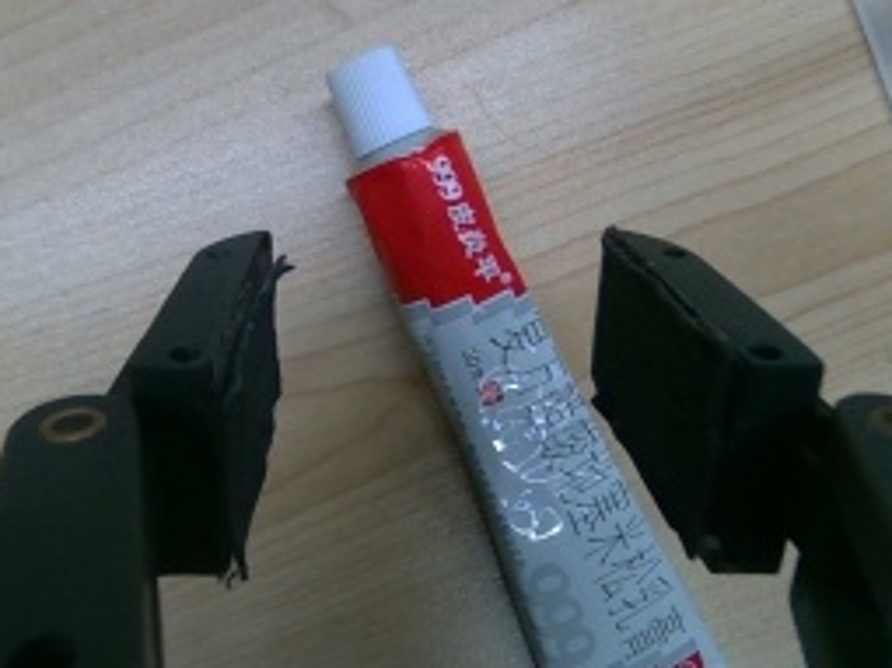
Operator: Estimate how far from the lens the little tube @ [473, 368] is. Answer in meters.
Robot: 0.126
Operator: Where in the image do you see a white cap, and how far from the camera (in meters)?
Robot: [379, 103], 0.129 m
